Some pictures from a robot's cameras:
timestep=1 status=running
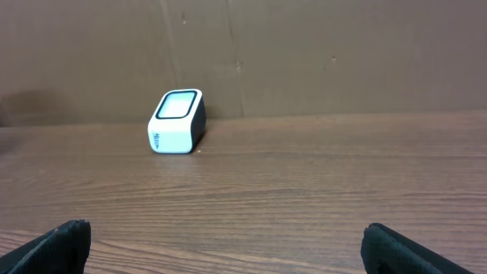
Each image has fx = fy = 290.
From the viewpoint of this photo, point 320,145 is 20 inches away.
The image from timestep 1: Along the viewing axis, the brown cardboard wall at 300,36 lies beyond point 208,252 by 9 inches.
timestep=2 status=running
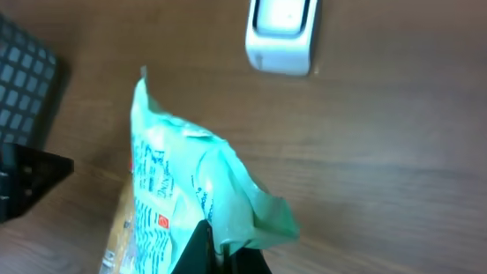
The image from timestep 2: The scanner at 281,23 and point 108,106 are 14 inches apart.
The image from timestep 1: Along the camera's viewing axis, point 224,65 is 24 inches out.
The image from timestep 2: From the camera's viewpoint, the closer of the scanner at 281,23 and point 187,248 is point 187,248.
